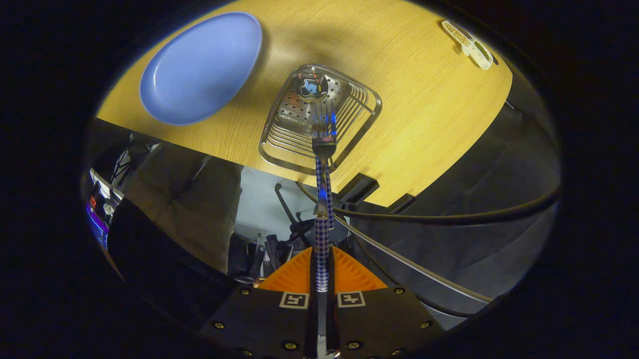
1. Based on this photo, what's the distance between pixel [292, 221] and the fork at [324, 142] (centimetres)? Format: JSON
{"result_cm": 102.8}
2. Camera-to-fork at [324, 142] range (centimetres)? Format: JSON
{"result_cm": 13.8}
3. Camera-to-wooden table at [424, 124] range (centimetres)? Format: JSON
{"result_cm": 22.3}
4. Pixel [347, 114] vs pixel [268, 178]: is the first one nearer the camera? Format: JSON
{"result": true}
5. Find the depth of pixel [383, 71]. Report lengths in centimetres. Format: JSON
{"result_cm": 15.3}
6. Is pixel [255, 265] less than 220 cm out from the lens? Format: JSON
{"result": true}
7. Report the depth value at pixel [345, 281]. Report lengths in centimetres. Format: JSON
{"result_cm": 8.2}
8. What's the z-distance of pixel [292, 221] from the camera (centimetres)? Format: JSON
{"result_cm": 109.2}
